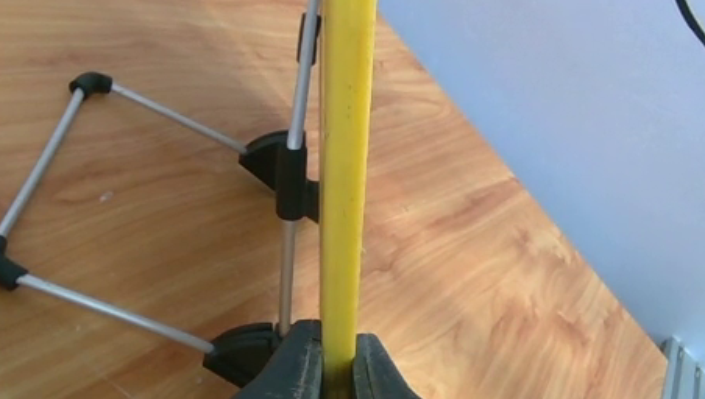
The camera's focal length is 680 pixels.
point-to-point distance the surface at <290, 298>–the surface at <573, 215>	528 millimetres.
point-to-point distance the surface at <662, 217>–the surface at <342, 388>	723 millimetres.
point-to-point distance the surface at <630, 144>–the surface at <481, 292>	340 millimetres.
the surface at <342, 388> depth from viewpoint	121 millimetres.
